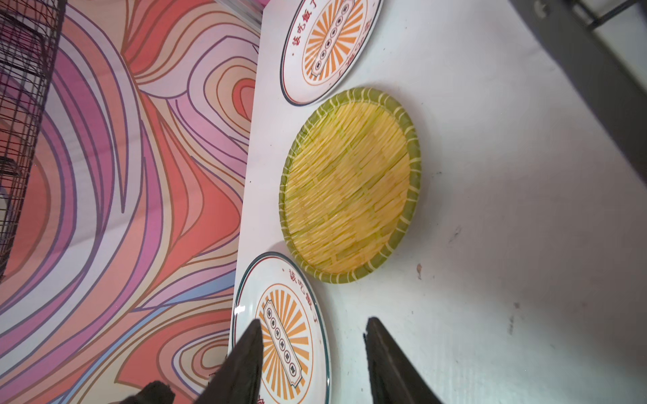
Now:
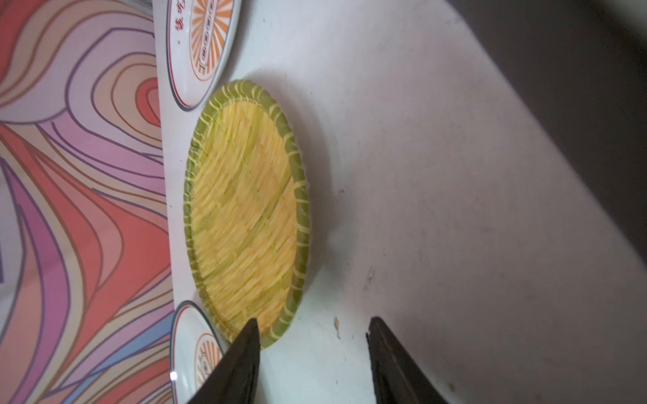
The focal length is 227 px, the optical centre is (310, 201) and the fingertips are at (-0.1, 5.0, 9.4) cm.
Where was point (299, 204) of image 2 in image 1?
[413, 172]
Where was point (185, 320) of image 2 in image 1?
[259, 270]
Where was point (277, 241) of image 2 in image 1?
[376, 205]
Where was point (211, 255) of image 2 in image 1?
[301, 217]
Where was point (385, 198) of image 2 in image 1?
[478, 178]
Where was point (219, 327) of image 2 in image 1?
[307, 269]
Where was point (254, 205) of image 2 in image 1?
[354, 179]
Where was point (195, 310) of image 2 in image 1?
[277, 259]
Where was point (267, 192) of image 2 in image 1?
[372, 169]
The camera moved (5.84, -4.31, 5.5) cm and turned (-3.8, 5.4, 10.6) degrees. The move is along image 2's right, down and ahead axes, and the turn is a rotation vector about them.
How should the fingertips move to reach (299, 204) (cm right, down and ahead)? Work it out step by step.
In image 1: (413, 172)
Lens distortion: small
Without the rotation = (413, 172) rotated by (3.8, -5.4, -10.6) degrees = (381, 142)
Parallax in x = 381 - 299 = 82 px
Pixels from centre = 381 - 310 = 71 px
Depth = (focal length * move right - pixels from centre * move ahead) / parallax = (227 * 5.84 - 71 * 5.5) / 82 = (1325.68 - 390.5) / 82 = 935.18 / 82 = 11.4 cm
Right of the camera = (x - centre x) * depth / focal length = (299 - 310) * 11.4 / 227 = -0.6 cm
Down from the camera = (y - centre y) * depth / focal length = (204 - 201) * 11.4 / 227 = 0.2 cm
Offset = (right, down, depth) - fingertips = (-0.6, 0.2, 11.4) - (-0.1, 5.0, 9.4) = (-0.5, -4.8, 2.0) cm
Between the fingers? no
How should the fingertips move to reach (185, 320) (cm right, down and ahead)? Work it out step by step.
In image 1: (259, 270)
Lens distortion: small
Without the rotation = (259, 270) rotated by (3.8, -5.4, -10.6) degrees = (250, 265)
Parallax in x = 250 - 185 = 65 px
Pixels from centre = 250 - 310 = -60 px
Depth = (focal length * move right - pixels from centre * move ahead) / parallax = (227 * 5.84 - (-60) * 5.5) / 65 = (1325.68 - (-330)) / 65 = 1655.68 / 65 = 25.5 cm
Right of the camera: about -14.0 cm
Down from the camera: about 12.5 cm
Offset = (right, down, depth) - fingertips = (-14.0, 12.5, 25.5) - (-0.1, 5.0, 9.4) = (-13.9, 7.5, 16.1) cm
Between the fingers? no
